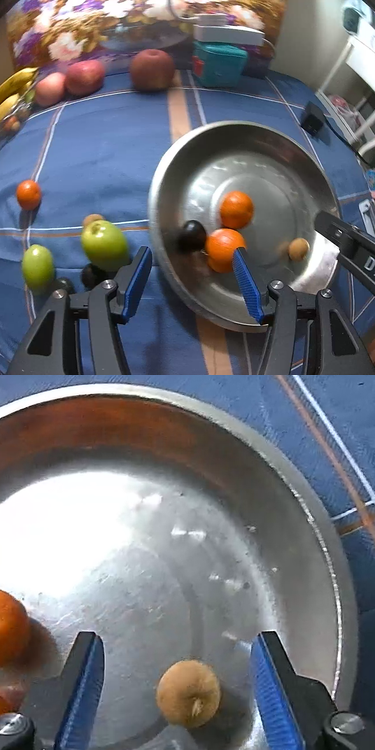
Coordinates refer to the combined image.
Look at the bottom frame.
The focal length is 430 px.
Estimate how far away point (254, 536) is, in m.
0.19
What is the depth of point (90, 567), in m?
0.20
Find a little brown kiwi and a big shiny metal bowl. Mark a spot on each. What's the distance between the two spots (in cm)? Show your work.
Little brown kiwi: pixel (188, 693), depth ≈ 15.5 cm
Big shiny metal bowl: pixel (322, 535), depth ≈ 16.3 cm
Offset in the image plane ≈ 8.0 cm
Depth offset = 16.3 - 15.5 = 0.8 cm
Total distance = √(offset in the image plane² + depth offset²) = √(8.0² + 0.8²) = 8.0 cm
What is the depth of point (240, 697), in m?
0.17
